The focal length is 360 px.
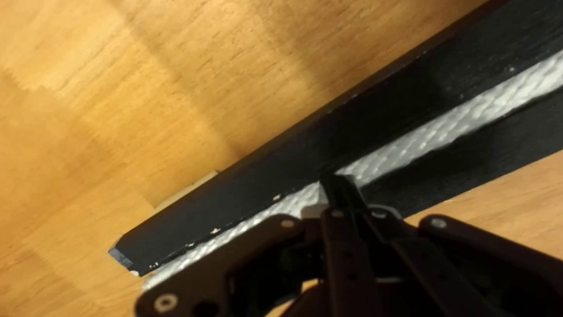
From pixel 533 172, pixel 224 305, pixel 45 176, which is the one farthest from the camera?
pixel 45 176

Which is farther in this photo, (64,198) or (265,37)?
(64,198)

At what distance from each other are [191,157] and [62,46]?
0.104 m

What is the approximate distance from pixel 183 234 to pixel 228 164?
0.060 metres

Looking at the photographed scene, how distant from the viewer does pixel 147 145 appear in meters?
0.248

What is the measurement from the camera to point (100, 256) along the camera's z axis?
0.311 metres

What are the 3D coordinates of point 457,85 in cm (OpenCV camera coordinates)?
(6.9, -2.9, 14.4)

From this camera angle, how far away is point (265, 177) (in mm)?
177

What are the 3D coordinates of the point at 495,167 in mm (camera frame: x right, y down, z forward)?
(92, 4, 157)

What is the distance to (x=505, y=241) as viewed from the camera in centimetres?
11.3

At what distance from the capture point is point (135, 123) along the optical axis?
0.789 feet

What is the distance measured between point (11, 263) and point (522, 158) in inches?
16.27

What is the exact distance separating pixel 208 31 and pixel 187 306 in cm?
16.3

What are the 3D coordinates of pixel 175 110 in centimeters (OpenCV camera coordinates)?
(-6.9, -3.1, 23.2)

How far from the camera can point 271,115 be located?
0.223 meters

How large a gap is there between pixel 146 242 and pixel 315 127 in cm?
12.5

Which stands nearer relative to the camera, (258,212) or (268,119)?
(258,212)

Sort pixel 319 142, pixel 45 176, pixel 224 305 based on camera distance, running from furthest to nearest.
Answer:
pixel 45 176, pixel 319 142, pixel 224 305

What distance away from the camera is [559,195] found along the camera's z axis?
221mm

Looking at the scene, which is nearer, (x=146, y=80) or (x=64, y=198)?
(x=146, y=80)

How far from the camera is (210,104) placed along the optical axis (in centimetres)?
22.6

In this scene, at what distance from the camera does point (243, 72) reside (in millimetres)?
213

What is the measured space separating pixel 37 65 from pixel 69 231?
144 millimetres
